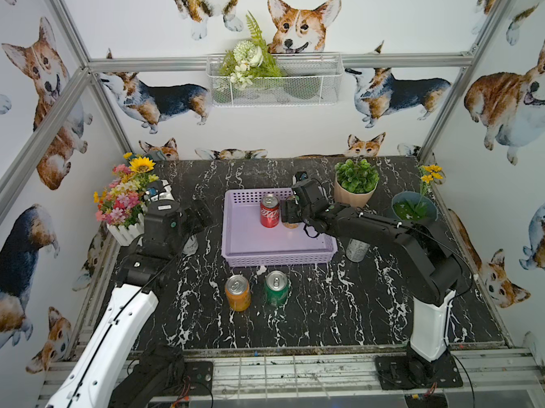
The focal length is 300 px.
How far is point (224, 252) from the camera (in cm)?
88.9
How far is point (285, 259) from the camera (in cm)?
91.8
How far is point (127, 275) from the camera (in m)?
0.512
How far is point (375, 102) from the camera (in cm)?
109.4
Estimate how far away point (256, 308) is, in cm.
86.5
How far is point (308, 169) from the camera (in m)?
1.220
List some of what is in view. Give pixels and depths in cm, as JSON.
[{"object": "white green artificial flower bunch", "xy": [239, 73], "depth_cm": 81.1}, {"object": "aluminium mounting rail frame", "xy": [510, 372], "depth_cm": 76.9}]
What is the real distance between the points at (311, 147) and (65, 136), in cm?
84.4
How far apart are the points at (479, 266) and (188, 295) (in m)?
0.920
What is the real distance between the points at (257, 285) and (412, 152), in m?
0.854
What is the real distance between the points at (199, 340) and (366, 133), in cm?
92.7
